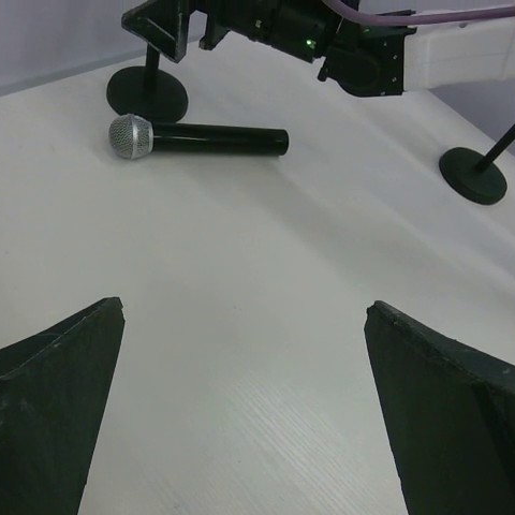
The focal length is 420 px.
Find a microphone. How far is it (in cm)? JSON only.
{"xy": [136, 138], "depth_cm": 47.7}
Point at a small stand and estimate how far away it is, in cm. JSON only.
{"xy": [472, 174], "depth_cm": 66.6}
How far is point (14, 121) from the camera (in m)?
0.494
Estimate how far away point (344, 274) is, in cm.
50.3
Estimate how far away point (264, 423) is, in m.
0.382
